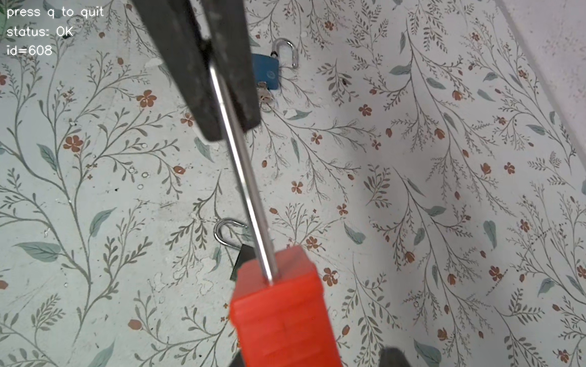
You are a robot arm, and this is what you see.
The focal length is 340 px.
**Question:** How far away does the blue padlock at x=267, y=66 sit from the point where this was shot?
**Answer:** ~0.394 meters

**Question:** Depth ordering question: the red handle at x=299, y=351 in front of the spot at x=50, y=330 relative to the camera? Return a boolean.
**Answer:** true

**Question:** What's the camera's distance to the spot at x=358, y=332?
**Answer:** ~0.330 meters

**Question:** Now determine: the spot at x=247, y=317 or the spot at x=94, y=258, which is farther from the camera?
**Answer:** the spot at x=94, y=258

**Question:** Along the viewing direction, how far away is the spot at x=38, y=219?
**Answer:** ~0.312 meters

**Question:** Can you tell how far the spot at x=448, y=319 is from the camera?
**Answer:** ~0.352 meters

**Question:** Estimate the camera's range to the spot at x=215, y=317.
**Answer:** ~0.312 meters

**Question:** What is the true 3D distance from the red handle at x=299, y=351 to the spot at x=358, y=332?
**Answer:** ~0.283 meters

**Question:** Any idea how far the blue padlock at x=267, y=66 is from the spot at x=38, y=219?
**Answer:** ~0.256 meters

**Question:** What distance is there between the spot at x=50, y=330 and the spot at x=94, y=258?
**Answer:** ~0.056 meters

